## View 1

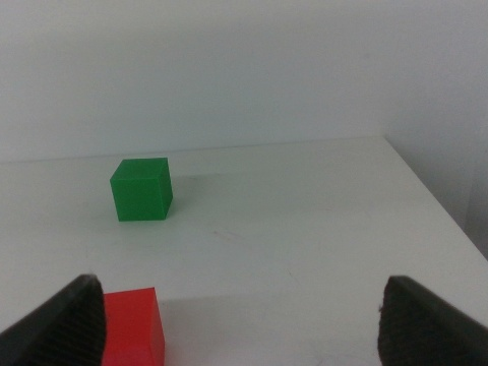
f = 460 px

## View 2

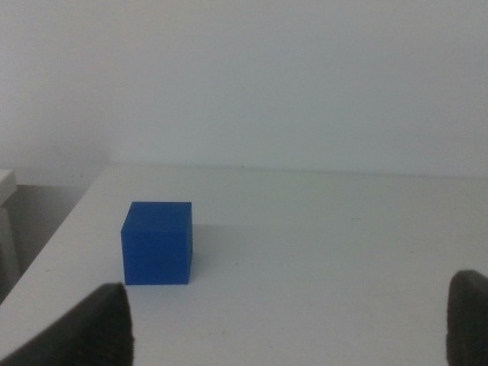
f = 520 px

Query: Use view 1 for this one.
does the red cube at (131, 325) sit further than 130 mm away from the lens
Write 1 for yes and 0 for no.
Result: 1
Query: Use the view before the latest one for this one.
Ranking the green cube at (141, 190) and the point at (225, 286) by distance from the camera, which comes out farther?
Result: green cube at (141, 190)
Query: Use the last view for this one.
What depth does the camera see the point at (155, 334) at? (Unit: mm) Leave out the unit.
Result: 394
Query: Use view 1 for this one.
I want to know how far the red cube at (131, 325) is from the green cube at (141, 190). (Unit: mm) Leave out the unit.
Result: 215
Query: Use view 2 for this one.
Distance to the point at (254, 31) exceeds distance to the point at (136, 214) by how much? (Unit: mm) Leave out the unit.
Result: 141
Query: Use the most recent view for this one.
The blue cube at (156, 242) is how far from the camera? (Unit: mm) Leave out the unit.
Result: 423
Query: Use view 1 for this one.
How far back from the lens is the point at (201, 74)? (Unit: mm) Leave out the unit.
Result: 604
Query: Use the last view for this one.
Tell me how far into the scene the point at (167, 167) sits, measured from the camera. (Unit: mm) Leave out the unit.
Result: 681
